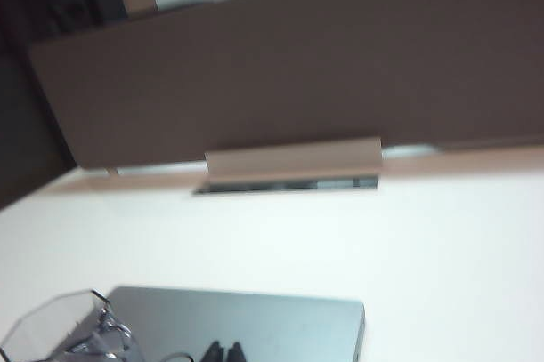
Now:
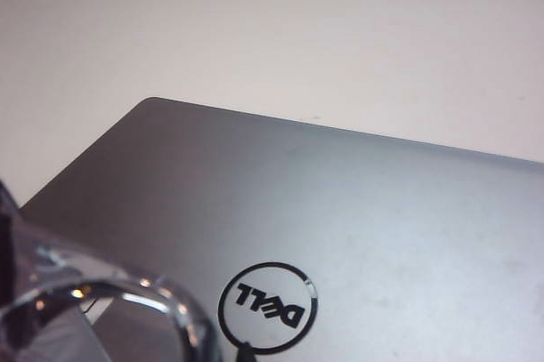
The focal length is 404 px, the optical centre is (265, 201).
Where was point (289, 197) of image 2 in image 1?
[187, 325]
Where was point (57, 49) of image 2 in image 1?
[53, 259]
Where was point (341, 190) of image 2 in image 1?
[210, 319]
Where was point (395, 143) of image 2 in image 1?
[237, 294]
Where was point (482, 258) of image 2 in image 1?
[260, 337]
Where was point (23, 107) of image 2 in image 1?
[34, 299]
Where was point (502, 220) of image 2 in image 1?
[271, 321]
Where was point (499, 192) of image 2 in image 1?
[272, 310]
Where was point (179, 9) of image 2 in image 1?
[134, 225]
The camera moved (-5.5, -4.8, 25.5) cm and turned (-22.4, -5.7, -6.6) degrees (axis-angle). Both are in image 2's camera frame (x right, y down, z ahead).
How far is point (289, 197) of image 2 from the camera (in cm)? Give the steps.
Match in image 1: (187, 325)
Lens distortion: small
Without the rotation = (187, 325) rotated by (22.4, 5.7, 6.6) degrees = (226, 156)
Parallax in x = 226 - 289 = -63 px
Pixels from centre = 226 - 265 = -39 px
Depth = (focal length × move right - pixels from centre × move ahead) / parallax = (404 × (-5.5) - (-39) × 25.5) / (-63) = (-2222 - (-994.5)) / (-63) = -1227.5 / (-63) = 19.5 cm
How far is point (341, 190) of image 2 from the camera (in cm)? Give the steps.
Match in image 1: (210, 319)
Lens distortion: small
Without the rotation = (210, 319) rotated by (22.4, 5.7, 6.6) degrees = (248, 153)
Parallax in x = 248 - 341 = -93 px
Pixels from centre = 248 - 265 = -17 px
Depth = (focal length × move right - pixels from centre × move ahead) / parallax = (404 × (-5.5) - (-17) × 25.5) / (-93) = (-2222 - (-433.5)) / (-93) = -1788.5 / (-93) = 19.2 cm
